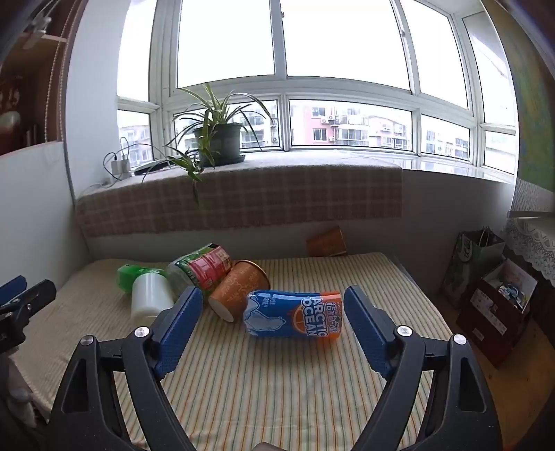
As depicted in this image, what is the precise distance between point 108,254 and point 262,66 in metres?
1.183

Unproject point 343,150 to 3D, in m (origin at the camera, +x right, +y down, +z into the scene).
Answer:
(0.417, -0.475, 1.150)

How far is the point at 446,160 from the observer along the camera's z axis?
1102 mm

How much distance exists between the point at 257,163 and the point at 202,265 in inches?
11.26

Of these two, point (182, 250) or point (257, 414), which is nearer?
point (257, 414)

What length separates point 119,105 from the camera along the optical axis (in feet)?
2.108

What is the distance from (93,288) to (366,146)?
1.433m

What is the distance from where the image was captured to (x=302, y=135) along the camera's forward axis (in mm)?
1142

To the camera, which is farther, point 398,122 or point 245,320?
point 398,122

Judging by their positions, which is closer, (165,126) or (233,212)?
(233,212)

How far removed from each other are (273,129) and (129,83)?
85.6cm

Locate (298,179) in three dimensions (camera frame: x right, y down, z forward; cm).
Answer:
(5.5, -11.0, 44.9)

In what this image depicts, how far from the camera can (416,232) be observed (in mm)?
502

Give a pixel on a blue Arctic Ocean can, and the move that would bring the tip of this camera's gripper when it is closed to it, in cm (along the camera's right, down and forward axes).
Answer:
[295, 314], offset (2.6, 6.5, 11.8)

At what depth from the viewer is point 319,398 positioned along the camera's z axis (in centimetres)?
18.1

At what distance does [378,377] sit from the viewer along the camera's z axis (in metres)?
0.192

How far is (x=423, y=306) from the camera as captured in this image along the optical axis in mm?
281

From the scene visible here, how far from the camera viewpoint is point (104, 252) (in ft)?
1.698
